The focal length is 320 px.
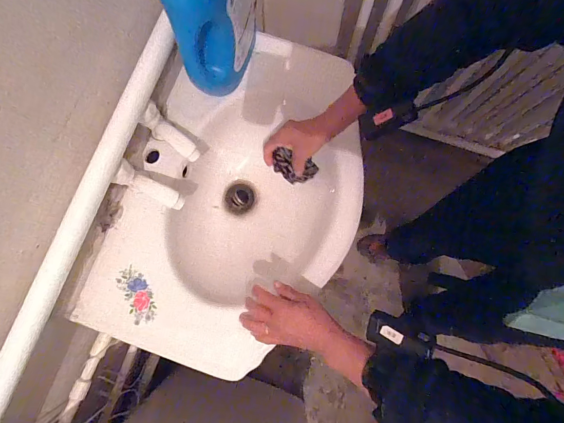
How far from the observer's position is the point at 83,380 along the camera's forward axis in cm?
61.3

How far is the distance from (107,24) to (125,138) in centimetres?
14.6

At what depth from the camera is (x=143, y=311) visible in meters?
0.507

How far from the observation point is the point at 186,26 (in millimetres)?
417

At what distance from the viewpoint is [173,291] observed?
1.686ft

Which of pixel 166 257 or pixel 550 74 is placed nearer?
pixel 550 74

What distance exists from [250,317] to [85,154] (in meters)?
0.335

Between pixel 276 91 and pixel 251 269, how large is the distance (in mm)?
333

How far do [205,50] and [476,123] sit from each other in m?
0.379

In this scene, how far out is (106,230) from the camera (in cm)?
52.5

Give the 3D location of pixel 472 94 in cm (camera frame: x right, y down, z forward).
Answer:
(22.1, -13.5, 36.6)

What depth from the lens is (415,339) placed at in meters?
0.344

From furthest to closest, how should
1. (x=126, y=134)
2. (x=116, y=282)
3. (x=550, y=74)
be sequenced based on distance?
(x=116, y=282) > (x=126, y=134) > (x=550, y=74)

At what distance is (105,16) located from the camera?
0.402 m

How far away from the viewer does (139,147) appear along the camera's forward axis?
543 mm

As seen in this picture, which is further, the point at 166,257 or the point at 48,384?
the point at 48,384

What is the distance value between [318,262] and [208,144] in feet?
0.985

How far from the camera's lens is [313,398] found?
1.104 m

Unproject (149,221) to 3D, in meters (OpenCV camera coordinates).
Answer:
(-0.220, 0.017, 0.523)

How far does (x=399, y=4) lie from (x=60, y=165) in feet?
2.005

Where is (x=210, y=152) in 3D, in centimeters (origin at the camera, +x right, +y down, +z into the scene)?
(-14.0, -11.5, 61.6)

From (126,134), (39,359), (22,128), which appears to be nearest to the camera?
(22,128)

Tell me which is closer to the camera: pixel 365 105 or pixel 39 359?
pixel 365 105
